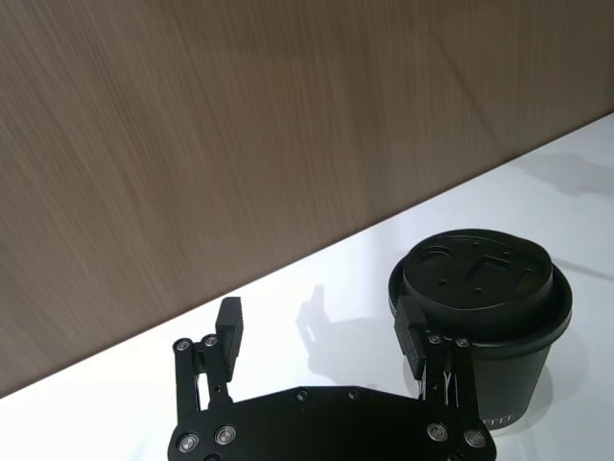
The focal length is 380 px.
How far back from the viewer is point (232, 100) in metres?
0.31

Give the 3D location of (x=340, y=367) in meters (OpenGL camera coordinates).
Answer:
(0.025, -0.101, -0.290)

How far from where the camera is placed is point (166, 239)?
0.34 m

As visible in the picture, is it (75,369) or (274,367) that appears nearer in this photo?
(274,367)

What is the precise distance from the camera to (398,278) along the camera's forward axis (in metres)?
0.21

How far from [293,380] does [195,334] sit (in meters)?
0.12

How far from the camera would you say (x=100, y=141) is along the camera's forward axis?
11.25 inches

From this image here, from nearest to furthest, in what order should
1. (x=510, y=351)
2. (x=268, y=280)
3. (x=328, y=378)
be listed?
(x=510, y=351) → (x=328, y=378) → (x=268, y=280)

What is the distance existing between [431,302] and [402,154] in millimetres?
264

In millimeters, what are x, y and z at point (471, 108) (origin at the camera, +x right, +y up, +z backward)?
(186, 144, -427)

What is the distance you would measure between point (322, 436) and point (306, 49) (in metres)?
0.31

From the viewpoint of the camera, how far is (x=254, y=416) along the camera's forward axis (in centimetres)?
10.0

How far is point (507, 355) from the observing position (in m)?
0.17

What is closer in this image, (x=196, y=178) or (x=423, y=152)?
(x=196, y=178)

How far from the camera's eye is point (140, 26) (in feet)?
0.87

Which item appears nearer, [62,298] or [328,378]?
[328,378]

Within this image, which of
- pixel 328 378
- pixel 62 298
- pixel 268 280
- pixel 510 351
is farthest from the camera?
pixel 268 280

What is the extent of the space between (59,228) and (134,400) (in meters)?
0.15

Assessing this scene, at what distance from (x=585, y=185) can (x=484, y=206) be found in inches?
4.52

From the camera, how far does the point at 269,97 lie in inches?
12.77

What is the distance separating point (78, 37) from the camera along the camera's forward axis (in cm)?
25.3

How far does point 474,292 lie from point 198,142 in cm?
24.2

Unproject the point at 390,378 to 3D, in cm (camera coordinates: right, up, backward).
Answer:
(6.0, -10.3, -27.1)
